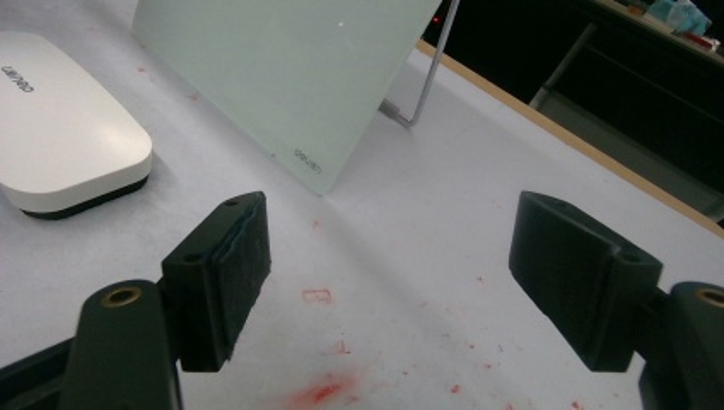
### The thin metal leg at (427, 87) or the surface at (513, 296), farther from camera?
thin metal leg at (427, 87)

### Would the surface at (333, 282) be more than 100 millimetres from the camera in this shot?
Yes

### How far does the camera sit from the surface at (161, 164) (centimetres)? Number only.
20.4

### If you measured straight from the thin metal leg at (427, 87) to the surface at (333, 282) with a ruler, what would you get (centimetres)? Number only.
16.9

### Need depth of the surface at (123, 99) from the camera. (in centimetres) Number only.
23.0

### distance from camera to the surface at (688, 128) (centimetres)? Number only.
138.7

